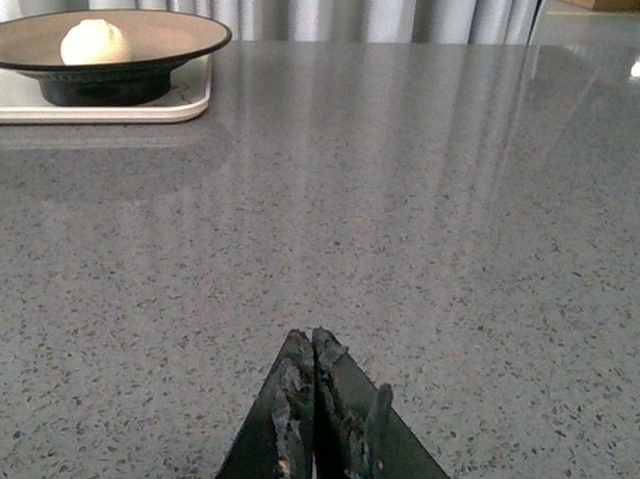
To get my fingers lined up with the bun seen at column 93, row 42, which way and how far do I move sideways?
A) left 0.136 m B) right 0.136 m
A) left 0.136 m
Is the bun seen at column 93, row 42 beyond where the jaws end up after a 0.2 m advance along their pointing direction?
A) Yes B) No
A) Yes
